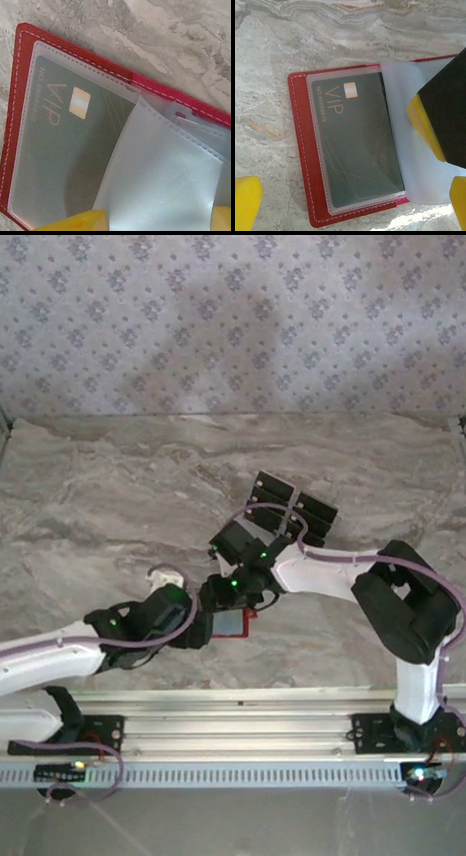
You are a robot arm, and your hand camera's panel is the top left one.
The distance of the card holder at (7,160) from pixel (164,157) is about 95 mm.
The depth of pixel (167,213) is 102 mm.
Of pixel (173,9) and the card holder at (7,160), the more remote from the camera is the card holder at (7,160).
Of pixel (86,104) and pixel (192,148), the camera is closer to pixel (192,148).
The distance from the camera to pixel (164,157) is 94 mm.
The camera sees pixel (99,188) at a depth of 117 mm.
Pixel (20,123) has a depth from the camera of 139 mm.
